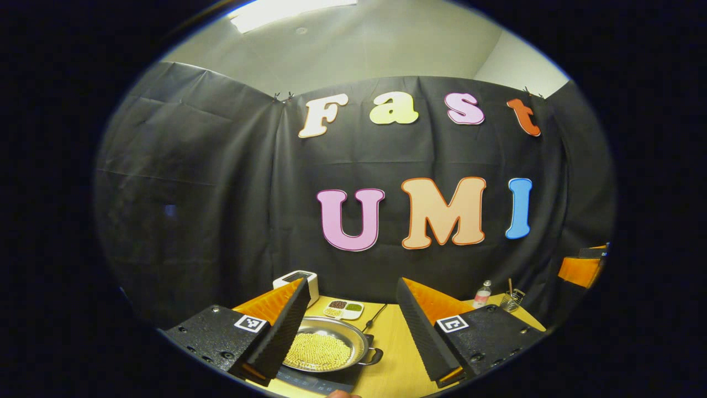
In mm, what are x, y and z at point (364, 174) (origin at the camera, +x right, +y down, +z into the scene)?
(47, -132, 735)

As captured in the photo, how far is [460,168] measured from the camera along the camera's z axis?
60.7 centimetres

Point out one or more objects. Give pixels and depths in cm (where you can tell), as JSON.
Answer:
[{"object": "counter", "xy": [395, 354]}, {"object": "cable", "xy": [370, 321]}, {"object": "white appliance", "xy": [313, 288], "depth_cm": 69.0}, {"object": "small white divided dish", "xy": [343, 309], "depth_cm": 59.9}, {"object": "induction cooktop", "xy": [320, 378]}, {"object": "small bottle", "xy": [482, 294], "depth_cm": 44.1}]

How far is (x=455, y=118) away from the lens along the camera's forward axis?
628 millimetres

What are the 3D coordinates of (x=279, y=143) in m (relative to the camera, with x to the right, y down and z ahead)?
(-0.435, -0.391, 0.924)

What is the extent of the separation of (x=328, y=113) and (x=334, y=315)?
3.578 feet

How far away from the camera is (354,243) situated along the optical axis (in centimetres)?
72.7

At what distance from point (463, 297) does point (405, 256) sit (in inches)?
15.06

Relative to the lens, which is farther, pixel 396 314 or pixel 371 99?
pixel 371 99

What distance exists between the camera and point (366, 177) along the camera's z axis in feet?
2.396

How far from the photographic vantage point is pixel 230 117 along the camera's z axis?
0.646 m

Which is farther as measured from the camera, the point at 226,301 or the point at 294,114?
the point at 294,114

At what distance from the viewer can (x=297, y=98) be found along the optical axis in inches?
37.34

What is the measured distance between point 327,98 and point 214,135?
67.1cm

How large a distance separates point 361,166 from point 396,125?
10.85 inches

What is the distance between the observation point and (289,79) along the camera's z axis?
1.020 metres

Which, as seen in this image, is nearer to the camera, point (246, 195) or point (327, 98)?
point (246, 195)

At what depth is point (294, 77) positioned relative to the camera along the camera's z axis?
1009 millimetres
